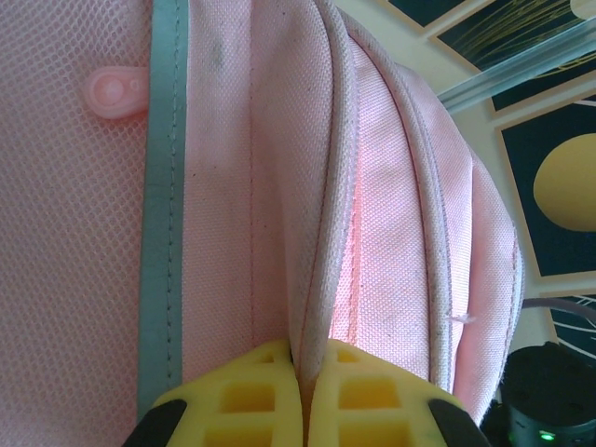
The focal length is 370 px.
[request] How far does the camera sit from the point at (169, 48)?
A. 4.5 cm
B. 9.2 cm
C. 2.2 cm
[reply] B
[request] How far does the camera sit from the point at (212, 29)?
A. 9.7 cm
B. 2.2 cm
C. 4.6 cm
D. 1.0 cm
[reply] A
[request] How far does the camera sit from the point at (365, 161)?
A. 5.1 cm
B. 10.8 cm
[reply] B
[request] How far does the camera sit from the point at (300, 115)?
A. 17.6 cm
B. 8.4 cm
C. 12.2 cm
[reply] B
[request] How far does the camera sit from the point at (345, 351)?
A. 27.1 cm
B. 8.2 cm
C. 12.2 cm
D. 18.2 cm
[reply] B
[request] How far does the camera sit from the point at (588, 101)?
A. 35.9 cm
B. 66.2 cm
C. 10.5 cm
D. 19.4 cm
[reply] B
